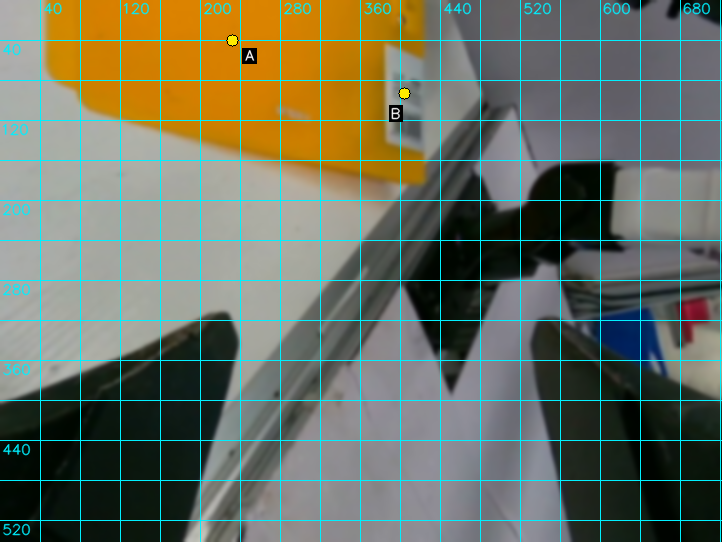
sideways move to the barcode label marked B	0.7 centimetres right.
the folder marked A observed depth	30.2 centimetres.
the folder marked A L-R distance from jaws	9.0 centimetres left.
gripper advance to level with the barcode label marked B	28.6 centimetres.
